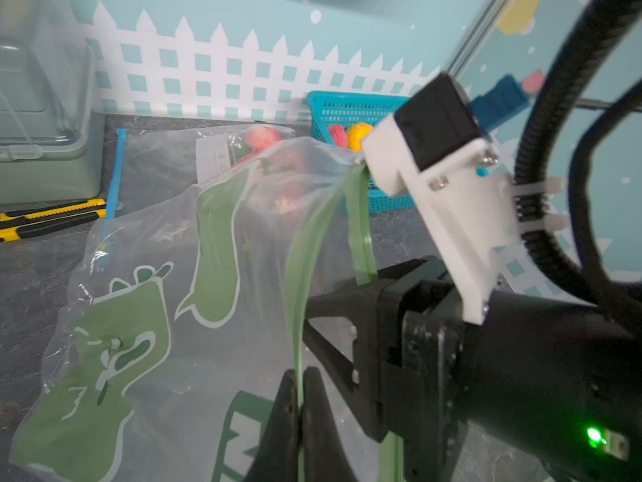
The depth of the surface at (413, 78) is 72.0cm.
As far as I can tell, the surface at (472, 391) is 11.2cm from the camera.
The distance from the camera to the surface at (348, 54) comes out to 60.1cm.
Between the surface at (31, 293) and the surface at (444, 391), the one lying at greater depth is the surface at (31, 293).
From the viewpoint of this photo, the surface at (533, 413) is 10.0cm away.
